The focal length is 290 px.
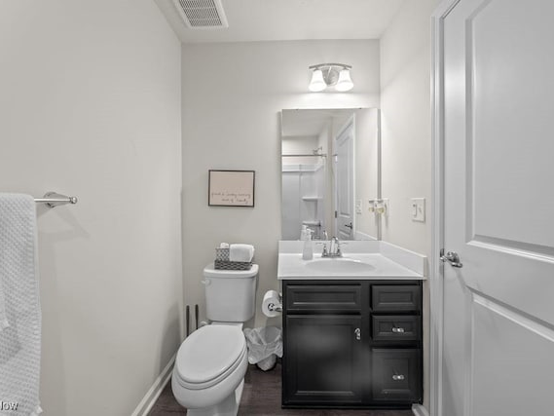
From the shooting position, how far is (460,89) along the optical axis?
4.01 feet

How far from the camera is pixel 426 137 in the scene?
1504 millimetres

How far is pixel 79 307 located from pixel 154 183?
0.86 metres

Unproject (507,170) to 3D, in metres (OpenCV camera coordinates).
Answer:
(0.79, -0.13, 0.99)

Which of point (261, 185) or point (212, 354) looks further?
point (261, 185)

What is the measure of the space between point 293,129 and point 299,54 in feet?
1.91

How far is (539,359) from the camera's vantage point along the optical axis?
88cm

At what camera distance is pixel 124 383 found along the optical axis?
1.42 m

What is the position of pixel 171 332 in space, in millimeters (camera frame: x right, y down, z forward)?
(-748, 886, 2043)

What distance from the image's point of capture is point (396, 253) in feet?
6.23

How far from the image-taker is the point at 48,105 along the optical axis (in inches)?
38.3

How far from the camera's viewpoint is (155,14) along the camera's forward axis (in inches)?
69.9

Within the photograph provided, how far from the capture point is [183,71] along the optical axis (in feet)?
7.37

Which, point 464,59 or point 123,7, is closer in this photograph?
point 464,59

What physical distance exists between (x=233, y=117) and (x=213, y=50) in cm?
54

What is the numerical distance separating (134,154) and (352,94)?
1.63m

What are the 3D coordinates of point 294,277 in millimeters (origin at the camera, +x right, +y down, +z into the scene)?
(97, 386, 1609)

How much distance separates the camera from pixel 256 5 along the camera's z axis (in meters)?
1.82

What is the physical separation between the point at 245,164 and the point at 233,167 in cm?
10

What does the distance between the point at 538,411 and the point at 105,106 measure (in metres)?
1.94

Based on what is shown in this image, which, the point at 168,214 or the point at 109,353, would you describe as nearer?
the point at 109,353

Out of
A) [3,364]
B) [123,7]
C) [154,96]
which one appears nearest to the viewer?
[3,364]

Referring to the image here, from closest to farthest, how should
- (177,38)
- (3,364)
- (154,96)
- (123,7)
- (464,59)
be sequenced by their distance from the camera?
(3,364)
(464,59)
(123,7)
(154,96)
(177,38)
